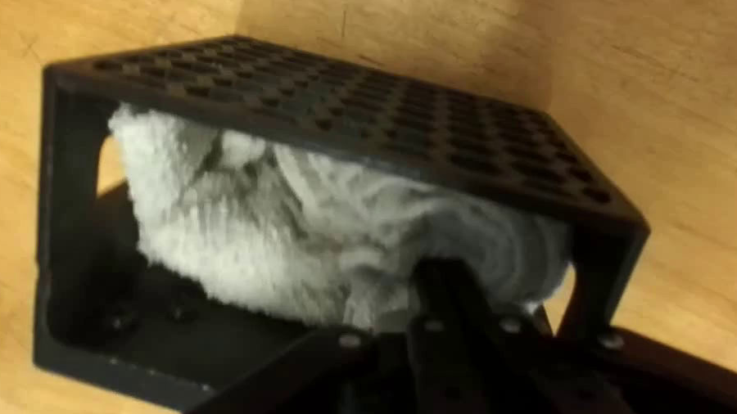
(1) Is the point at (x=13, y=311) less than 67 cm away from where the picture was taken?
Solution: yep
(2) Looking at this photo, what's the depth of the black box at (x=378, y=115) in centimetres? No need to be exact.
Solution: 18 cm
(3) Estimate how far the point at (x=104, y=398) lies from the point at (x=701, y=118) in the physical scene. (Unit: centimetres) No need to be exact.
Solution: 33 cm
